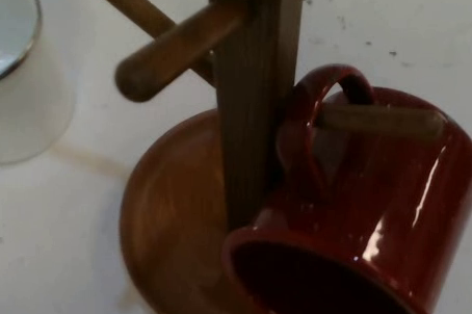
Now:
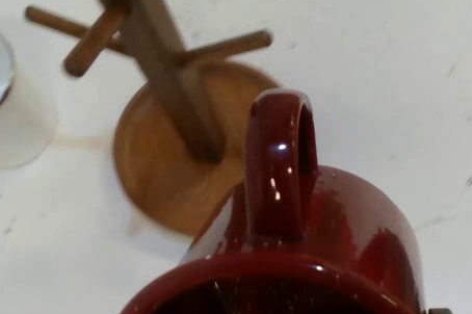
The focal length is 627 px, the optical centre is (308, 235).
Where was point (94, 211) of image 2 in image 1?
[73, 257]
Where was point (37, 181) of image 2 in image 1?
[14, 192]
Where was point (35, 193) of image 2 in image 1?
[4, 208]
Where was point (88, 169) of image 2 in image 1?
[87, 199]
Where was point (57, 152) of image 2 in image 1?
[54, 162]
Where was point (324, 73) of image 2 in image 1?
hidden
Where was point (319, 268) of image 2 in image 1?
moved
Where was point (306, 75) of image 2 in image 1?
hidden
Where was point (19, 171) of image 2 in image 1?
out of view
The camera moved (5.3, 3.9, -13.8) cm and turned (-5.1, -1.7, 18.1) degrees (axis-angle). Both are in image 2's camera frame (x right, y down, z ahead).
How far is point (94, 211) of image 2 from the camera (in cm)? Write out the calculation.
In image 1: (73, 257)
Lens distortion: small
With the camera's turn undone = (73, 257) rotated by (5.1, 1.7, -18.1) degrees = (104, 270)
Shift in y = 270 - 211 = 59 px
Pixels from centre = 270 - 235 = 35 px
Depth = (focal length × move down - pixels from centre × move ahead) / shift = (627 × 3.9 - 35 × (-13.8)) / 59 = (2445.3 - (-483)) / 59 = 2928.3 / 59 = 49.6 cm
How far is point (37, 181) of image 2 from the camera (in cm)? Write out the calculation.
In image 1: (14, 192)
Lens distortion: small
With the camera's turn undone = (14, 192) rotated by (5.1, 1.7, -18.1) degrees = (28, 227)
Shift in y = 227 - 181 = 46 px
Pixels from centre = 227 - 235 = -8 px
Depth = (focal length × move down - pixels from centre × move ahead) / shift = (627 × 3.9 - (-8) × (-13.8)) / 46 = (2445.3 - 110.4) / 46 = 2334.9 / 46 = 50.8 cm
